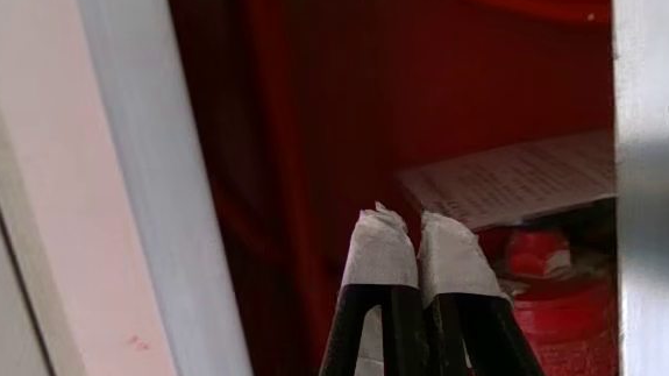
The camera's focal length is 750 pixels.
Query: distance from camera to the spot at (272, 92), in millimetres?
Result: Around 440 mm.
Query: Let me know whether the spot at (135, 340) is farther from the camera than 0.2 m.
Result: Yes.
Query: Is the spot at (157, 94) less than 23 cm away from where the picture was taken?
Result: No.
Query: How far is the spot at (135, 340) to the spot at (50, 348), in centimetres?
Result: Around 7.8 cm.
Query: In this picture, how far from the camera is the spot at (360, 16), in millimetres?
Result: Around 523 mm.
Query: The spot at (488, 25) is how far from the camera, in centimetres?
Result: Around 54.3 cm.
